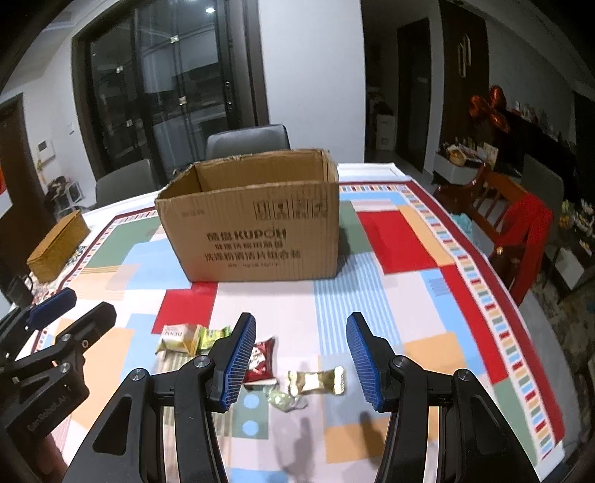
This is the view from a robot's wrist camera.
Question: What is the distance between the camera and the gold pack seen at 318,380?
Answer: Around 0.218 meters.

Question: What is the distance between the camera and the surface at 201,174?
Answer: Around 0.361 meters.

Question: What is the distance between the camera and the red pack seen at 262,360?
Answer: Around 0.224 meters.

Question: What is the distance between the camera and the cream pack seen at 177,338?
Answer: Around 0.234 meters.

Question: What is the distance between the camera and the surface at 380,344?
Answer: Around 0.089 meters.

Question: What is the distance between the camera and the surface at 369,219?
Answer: Around 0.441 meters.

